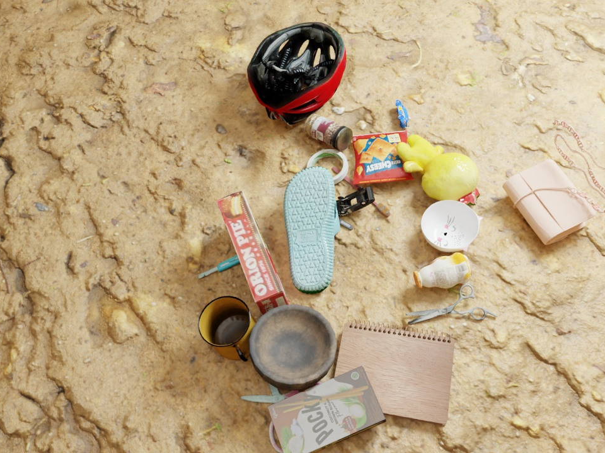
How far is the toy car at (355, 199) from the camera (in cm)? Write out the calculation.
Edges: (336, 208), (373, 192)
Actual span ≈ 8.6 cm
Span in the image = √((373 - 336)² + (208 - 192)²) = 40 px
Focal length ≈ 580 px
Depth = focal length · actual span / span in the image = 580 · 8.6 / 40 = 124.7 cm
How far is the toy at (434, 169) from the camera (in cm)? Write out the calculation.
Edges: (396, 148), (477, 183)
Actual span ≈ 19.0 cm
Span in the image = √((477 - 396)² + (183 - 148)²) = 88 px
Depth = focal length · actual span / span in the image = 580 · 19.0 / 88 = 125.2 cm
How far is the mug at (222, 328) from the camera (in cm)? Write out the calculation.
Edges: (226, 296), (226, 358)
Actual span ≈ 12.1 cm
Span in the image = 358 - 296 = 62 px
Depth = focal length · actual span / span in the image = 580 · 12.1 / 62 = 113.2 cm
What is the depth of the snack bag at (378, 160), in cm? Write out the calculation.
Edges: (353, 176), (412, 176)
Actual span ≈ 13.4 cm
Span in the image = 412 - 353 = 59 px
Depth = focal length · actual span / span in the image = 580 · 13.4 / 59 = 131.7 cm
